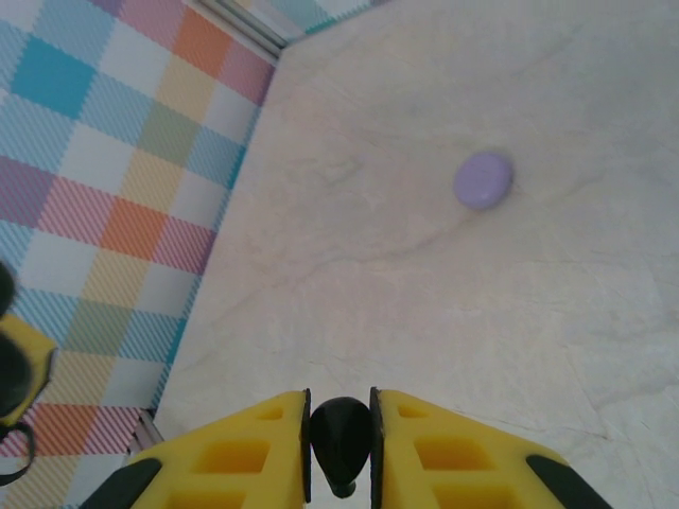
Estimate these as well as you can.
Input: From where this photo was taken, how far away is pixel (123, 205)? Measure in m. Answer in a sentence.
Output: From where the picture was taken, pixel (123, 205) is about 0.689m away.
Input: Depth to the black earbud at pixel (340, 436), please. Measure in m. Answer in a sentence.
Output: The black earbud at pixel (340, 436) sits 0.083m from the camera.
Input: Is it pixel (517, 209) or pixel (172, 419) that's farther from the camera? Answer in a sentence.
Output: Of pixel (517, 209) and pixel (172, 419), the more distant from the viewpoint is pixel (172, 419).
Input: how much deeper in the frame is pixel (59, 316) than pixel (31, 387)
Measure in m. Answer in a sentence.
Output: Along the optical axis, pixel (59, 316) is offset behind pixel (31, 387) by 0.511m.
